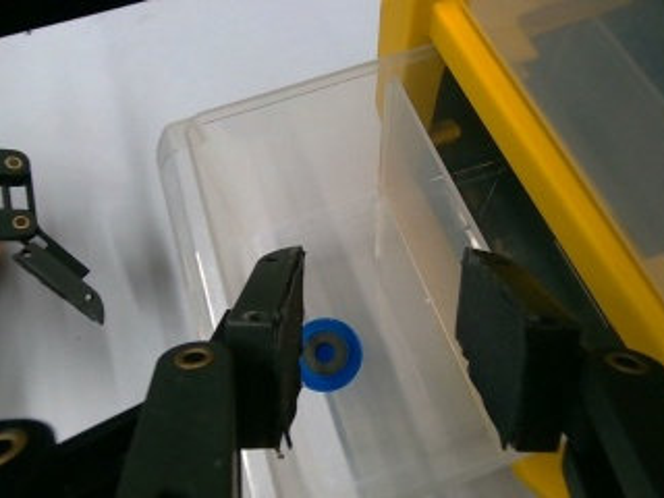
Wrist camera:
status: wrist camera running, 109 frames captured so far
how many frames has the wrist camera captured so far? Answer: 109 frames
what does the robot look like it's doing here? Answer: it seems to be picking up or dropping off a small item in a drawer.
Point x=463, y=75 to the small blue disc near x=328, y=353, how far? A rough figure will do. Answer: 4 inches.
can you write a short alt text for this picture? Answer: a black robot gripper reaches over a clear plastic drawer with a small blue ring inside, next to a yellow-framed cabinet.
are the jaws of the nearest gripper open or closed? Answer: open
